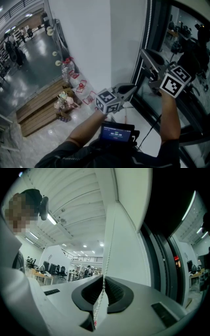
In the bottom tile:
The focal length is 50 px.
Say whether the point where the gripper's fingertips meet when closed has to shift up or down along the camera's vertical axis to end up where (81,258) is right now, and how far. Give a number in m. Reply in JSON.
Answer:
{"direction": "down", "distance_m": 0.653}

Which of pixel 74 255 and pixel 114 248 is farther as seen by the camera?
pixel 74 255

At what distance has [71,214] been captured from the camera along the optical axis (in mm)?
1159

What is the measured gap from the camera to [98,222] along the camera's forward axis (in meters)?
1.457

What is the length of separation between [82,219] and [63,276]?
14.978ft

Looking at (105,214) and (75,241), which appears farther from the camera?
(75,241)

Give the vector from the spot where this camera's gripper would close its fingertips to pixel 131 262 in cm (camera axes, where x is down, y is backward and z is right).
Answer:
(-0.2, -10.9, 13.8)

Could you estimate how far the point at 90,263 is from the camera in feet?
13.658

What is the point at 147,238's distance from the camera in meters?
0.221

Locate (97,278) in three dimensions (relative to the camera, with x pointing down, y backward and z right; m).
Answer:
(0.052, -0.085, -0.011)

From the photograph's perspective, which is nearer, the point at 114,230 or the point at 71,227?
the point at 114,230

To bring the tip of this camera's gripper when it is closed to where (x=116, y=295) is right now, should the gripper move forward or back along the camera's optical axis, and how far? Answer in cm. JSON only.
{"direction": "back", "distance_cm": 4.1}

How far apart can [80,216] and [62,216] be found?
0.697 m

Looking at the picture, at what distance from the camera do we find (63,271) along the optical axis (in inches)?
133.67

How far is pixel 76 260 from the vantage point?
431.3 cm

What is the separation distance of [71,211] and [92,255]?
348.5 centimetres

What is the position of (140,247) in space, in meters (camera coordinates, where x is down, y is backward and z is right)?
(-0.020, -0.231, 0.200)

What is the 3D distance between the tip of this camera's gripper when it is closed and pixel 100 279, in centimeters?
1.8

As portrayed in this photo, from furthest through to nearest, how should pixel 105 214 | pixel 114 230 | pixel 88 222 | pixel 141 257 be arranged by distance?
pixel 88 222 > pixel 105 214 > pixel 114 230 > pixel 141 257

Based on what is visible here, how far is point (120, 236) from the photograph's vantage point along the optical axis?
0.976 feet

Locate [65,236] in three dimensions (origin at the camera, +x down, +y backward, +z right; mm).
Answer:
(-757, -2086, -1959)

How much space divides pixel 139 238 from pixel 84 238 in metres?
2.037

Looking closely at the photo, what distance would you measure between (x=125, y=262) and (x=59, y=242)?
3.266 metres

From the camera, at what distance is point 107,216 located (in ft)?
1.463

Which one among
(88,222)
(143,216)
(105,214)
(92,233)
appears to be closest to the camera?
(143,216)

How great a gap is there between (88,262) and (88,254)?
2.297 ft

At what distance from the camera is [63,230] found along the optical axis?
1.614 m
